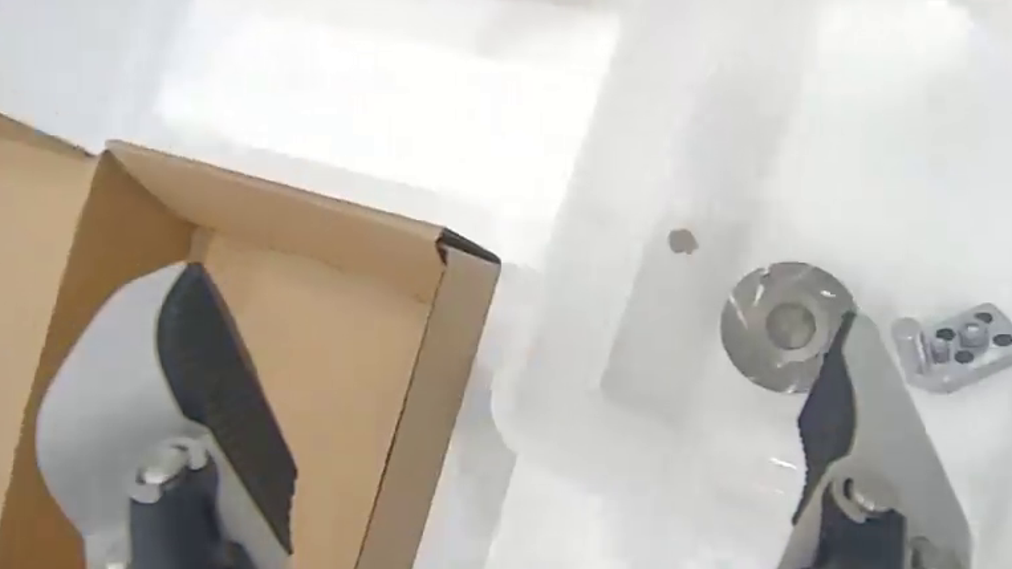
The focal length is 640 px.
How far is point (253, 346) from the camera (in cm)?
35.0
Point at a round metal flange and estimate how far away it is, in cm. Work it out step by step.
Location: (781, 315)
Edge pixels: (748, 378), (813, 265)
Size in the image = √((813 - 748)² + (378 - 265)²) = 130 px
Physical size ≈ 5.3 cm
Depth = focal length × physical size / size in the image = 640 × 5.3 / 130 = 26.1 cm
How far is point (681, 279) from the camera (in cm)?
28.4
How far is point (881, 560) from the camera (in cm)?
7.4
